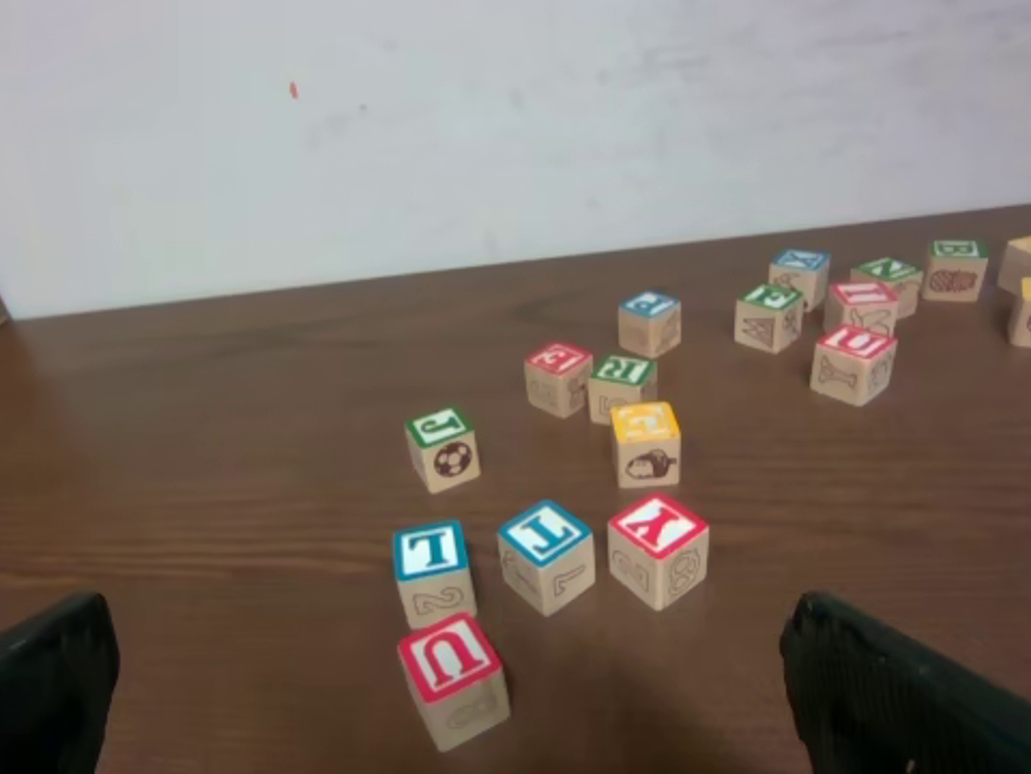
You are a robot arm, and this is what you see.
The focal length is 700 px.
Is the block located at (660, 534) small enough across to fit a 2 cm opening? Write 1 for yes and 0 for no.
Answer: 0
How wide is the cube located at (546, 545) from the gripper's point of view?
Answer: 4.1 cm.
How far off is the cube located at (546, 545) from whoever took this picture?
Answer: 28.6 cm.
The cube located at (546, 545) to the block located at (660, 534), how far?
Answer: 4.6 cm.
